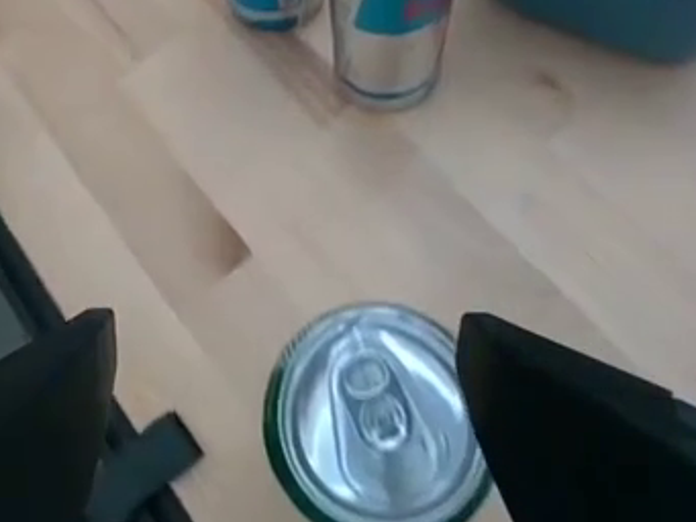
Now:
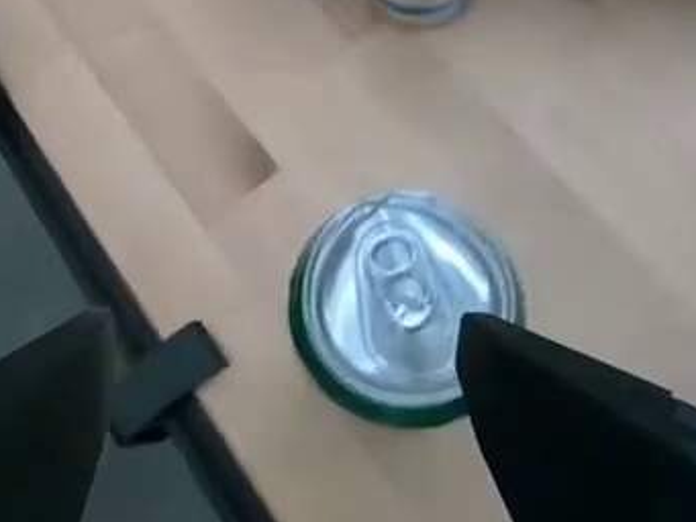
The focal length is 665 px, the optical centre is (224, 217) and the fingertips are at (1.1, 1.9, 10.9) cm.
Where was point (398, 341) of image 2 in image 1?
[375, 464]
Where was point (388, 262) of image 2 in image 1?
[363, 383]
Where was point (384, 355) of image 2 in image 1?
[360, 480]
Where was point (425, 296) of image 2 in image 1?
[400, 418]
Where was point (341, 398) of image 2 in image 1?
[318, 519]
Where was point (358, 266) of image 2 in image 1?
[332, 387]
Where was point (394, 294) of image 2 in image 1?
[370, 416]
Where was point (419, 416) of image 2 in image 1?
out of view
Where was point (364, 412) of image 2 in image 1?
out of view
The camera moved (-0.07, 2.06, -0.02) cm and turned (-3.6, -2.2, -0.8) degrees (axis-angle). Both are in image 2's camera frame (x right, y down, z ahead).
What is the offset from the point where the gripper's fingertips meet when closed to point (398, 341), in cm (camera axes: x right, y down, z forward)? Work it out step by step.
In image 1: (375, 464)
Lens distortion: small
Without the rotation = (375, 464) rotated by (3.6, 2.2, 0.8) degrees = (395, 422)
Disparity in y = 422 − 341 = 81 px
Pixels from centre = 422 − 217 = 205 px
Depth = (focal length × move down − pixels from centre × move ahead) / disparity = (665 × 2.06 − 205 × (-0.02)) / 81 = (1369.9 − (-4.1)) / 81 = 1374 / 81 = 17.0 cm
Right of the camera = (x − centre x) × depth / focal length = (398 − 224) × 17.0 / 665 = 4.4 cm
Down from the camera = (y − centre y) × depth / focal length = (341 − 217) × 17.0 / 665 = 3.2 cm
From the fingertips = (right, down, depth) − fingertips = (4.4, 3.2, 17.0) − (1.1, 1.9, 10.9) = (3.3, 1.3, 6.1) cm
Between the fingers? no
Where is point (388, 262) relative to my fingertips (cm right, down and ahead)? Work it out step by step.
In image 1: (363, 383)
Lens distortion: small
Without the rotation = (363, 383) rotated by (3.6, 2.2, 0.8) degrees = (386, 343)
Disparity in y = 343 − 262 = 81 px
Pixels from centre = 343 − 217 = 126 px
Depth = (focal length × move down − pixels from centre × move ahead) / disparity = (665 × 2.06 − 126 × (-0.02)) / 81 = (1369.9 − (-2.52)) / 81 = 1372.42 / 81 = 16.9 cm
Right of the camera = (x − centre x) × depth / focal length = (388 − 224) × 16.9 / 665 = 4.2 cm
Down from the camera = (y − centre y) × depth / focal length = (262 − 217) × 16.9 / 665 = 1.1 cm
From the fingertips = (right, down, depth) − fingertips = (4.2, 1.1, 16.9) − (1.1, 1.9, 10.9) = (3.1, -0.8, 6.0) cm
Between the fingers? no
